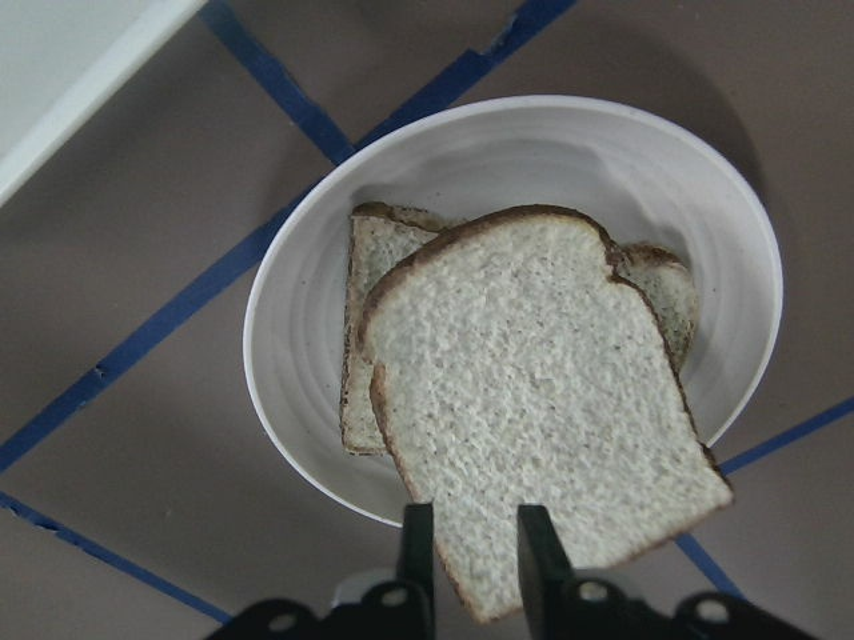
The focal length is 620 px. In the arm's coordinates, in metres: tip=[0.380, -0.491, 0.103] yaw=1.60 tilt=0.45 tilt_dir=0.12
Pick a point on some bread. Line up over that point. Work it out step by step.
Bread: at (526, 383)
Going straight down, the gripper lands at: (458, 414)
Gap right in the picture ≈ 0.023 m
Gap up in the picture ≈ 0.009 m
Picture right, in the arm's axes = (cos(yaw), sin(yaw)) = (cos(1.60), sin(1.60)) = (-0.029, 1.000)
Picture up, in the arm's axes = (-sin(yaw), cos(yaw)) = (-1.000, -0.029)
Move = gap right * picture right + gap up * picture up = 0.023 * (-0.029, 1.000) + 0.009 * (-1.000, -0.029) = (-0.010, 0.023) m
Goal = tip + move = (0.380, -0.491) + (-0.010, 0.023) = (0.370, -0.468) m
Length of the move = sqrt((-0.010)^2 + 0.023^2) = 0.025 m
Lined up to begin with (within 0.02 m)? 0.025 >= 0.02, so no
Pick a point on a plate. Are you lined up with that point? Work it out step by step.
Plate: at (609, 160)
Going straight down, the gripper lands at: (458, 414)
Gap right in the picture ≈ 0.052 m
Gap up in the picture ≈ 0.074 m
Picture right, in the arm's axes = (cos(yaw), sin(yaw)) = (cos(1.60), sin(1.60)) = (-0.029, 1.000)
Picture up, in the arm's axes = (-sin(yaw), cos(yaw)) = (-1.000, -0.029)
Move = gap right * picture right + gap up * picture up = 0.052 * (-0.029, 1.000) + 0.074 * (-1.000, -0.029) = (-0.076, 0.050) m
Goal = tip + move = (0.380, -0.491) + (-0.076, 0.050) = (0.304, -0.441) m
Length of the move = sqrt((-0.076)^2 + 0.050^2) = 0.091 m
Lined up (within 0.02 m)? 0.091 >= 0.02, so no
